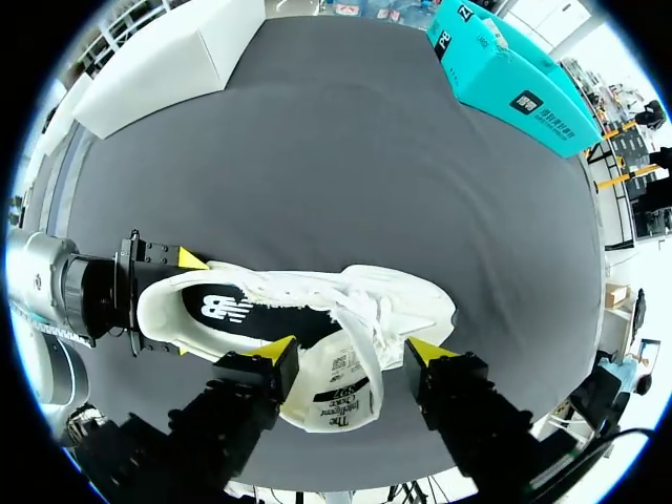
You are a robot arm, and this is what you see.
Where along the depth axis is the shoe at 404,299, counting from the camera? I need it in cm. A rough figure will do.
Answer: Approximately 18 centimeters.
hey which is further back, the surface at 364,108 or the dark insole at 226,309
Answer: The surface at 364,108.
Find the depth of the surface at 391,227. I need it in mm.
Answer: Approximately 250 millimeters.
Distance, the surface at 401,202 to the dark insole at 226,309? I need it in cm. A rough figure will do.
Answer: Approximately 22 centimeters.
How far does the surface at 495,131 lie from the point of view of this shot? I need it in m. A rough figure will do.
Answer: Approximately 0.29 meters.
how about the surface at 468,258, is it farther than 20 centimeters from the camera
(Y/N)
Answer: Y.
